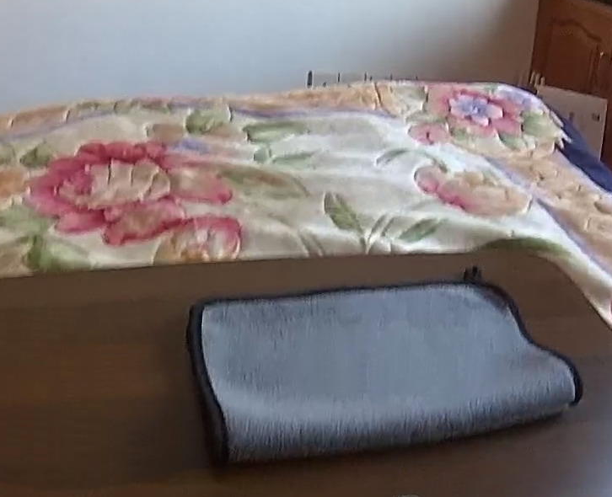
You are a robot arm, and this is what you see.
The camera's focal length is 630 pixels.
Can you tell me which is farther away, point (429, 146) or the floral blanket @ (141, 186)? Point (429, 146), by depth.
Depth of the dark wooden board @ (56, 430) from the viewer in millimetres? Close to 399 mm.
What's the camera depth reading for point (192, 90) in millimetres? Depth: 1725 mm.
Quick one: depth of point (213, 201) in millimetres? 750 mm or so.
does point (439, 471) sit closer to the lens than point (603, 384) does Yes.
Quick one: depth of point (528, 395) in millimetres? I'd say 444 mm.
